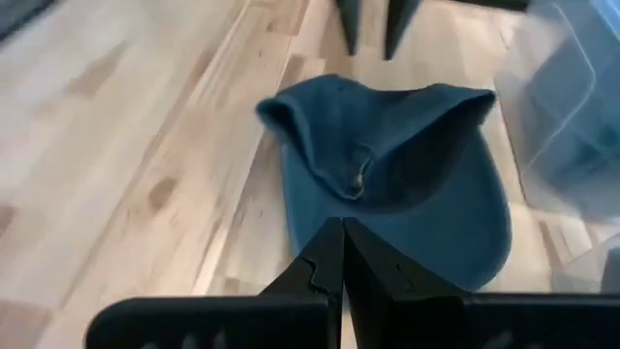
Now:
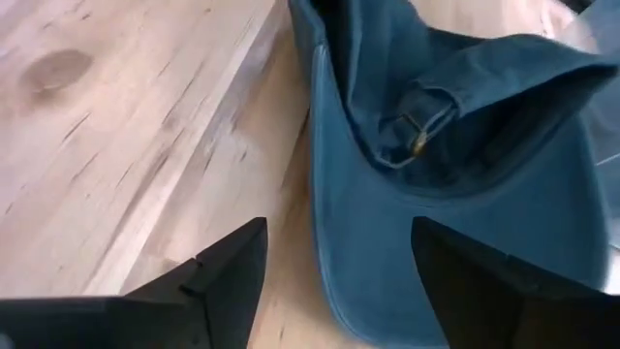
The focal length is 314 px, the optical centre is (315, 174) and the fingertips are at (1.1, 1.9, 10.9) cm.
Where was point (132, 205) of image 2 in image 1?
[205, 251]
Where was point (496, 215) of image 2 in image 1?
[432, 215]
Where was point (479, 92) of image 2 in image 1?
[386, 142]
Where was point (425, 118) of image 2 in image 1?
[359, 165]
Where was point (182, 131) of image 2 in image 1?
[225, 206]
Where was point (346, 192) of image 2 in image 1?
[317, 221]
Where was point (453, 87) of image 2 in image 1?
[371, 142]
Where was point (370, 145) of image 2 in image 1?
[334, 189]
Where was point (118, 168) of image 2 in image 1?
[196, 234]
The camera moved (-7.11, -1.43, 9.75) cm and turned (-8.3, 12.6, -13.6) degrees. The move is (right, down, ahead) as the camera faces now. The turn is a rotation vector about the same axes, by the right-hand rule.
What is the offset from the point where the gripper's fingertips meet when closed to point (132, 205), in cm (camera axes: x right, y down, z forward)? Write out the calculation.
Match in image 1: (205, 251)
Lens distortion: small
Corrected for the turn = (205, 251) rotated by (8.3, -12.6, 13.6) degrees = (112, 171)
Parallax in y = 171 - 205 = -34 px
Pixels from centre = 171 - 174 = -3 px
Depth = (focal length * move down - pixels from centre * move ahead) / parallax = (314 * (-1.43) - (-3) * 9.75) / (-34) = (-449.02 - (-29.25)) / (-34) = -419.77 / (-34) = 12.3 cm
Right of the camera = (x - centre x) * depth / focal length = (132 - 315) * 12.3 / 314 = -7.2 cm
Down from the camera = (y - centre y) * depth / focal length = (205 - 174) * 12.3 / 314 = 1.2 cm
Offset = (right, down, depth) - fingertips = (-7.2, 1.2, 12.3) - (1.1, 1.9, 10.9) = (-8.3, -0.7, 1.4) cm
Between the fingers? no
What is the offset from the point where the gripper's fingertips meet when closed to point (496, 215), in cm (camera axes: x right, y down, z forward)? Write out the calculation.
Match in image 1: (432, 215)
Lens distortion: small
Corrected for the turn = (432, 215) rotated by (8.3, -12.6, 13.6) degrees = (351, 185)
Parallax in x = 351 - 496 = -145 px
Pixels from centre = 351 - 315 = 36 px
Depth = (focal length * move right - pixels from centre * move ahead) / parallax = (314 * (-7.11) - 36 * 9.75) / (-145) = (-2232.54 - 351) / (-145) = -2583.54 / (-145) = 17.8 cm
Right of the camera ≈ 10.4 cm
Down from the camera ≈ 2.4 cm
Offset = (right, down, depth) - fingertips = (10.4, 2.4, 17.8) - (1.1, 1.9, 10.9) = (9.3, 0.5, 6.9) cm
Between the fingers? no
